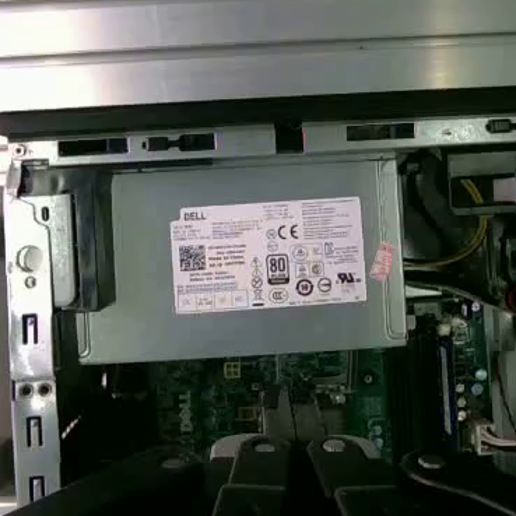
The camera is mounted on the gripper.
Input: How long would the power supply be if I held it up to a ruler?
(A) 20.3 cm
(B) 11.6 cm
Output: B
Input: Verify: width of the power supply > 3.9 cm?
(A) No
(B) Yes
Output: B
